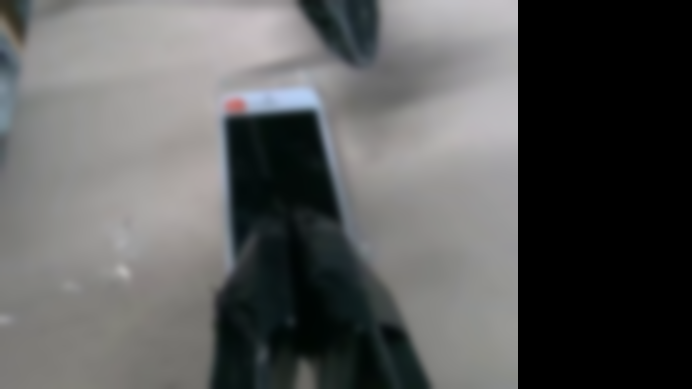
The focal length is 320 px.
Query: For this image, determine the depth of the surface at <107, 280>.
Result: approximately 14.5cm
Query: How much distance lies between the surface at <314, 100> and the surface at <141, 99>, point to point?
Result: approximately 10.0cm
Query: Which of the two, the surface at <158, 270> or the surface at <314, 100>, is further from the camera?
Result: the surface at <314, 100>
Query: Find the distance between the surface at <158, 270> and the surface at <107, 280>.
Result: approximately 2.3cm
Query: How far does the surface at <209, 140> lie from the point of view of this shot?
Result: approximately 17.6cm
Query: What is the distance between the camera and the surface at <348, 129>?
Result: approximately 17.8cm
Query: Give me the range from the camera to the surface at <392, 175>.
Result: approximately 16.4cm
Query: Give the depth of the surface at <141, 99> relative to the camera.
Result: approximately 18.5cm
